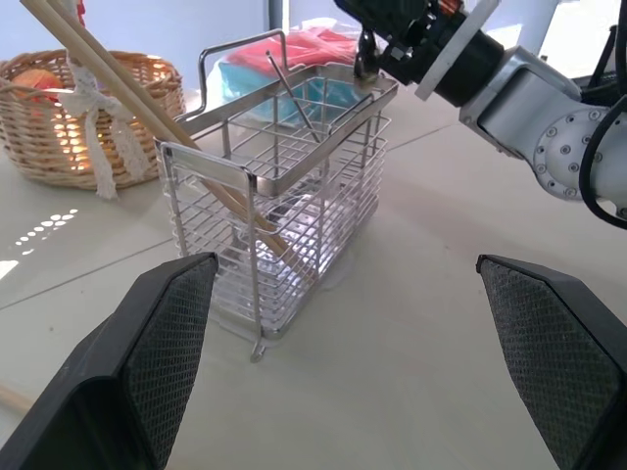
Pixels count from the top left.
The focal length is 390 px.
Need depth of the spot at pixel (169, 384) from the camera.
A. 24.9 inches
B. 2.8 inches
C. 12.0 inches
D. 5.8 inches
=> B
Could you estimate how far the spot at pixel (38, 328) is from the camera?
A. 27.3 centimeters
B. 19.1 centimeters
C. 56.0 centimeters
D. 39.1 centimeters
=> A
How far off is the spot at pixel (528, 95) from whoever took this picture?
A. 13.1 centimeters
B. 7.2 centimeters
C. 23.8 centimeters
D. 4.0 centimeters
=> C
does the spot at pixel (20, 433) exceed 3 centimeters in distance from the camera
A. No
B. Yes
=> B
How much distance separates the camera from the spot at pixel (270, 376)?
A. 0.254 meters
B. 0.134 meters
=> A
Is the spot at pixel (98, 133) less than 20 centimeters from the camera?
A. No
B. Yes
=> A
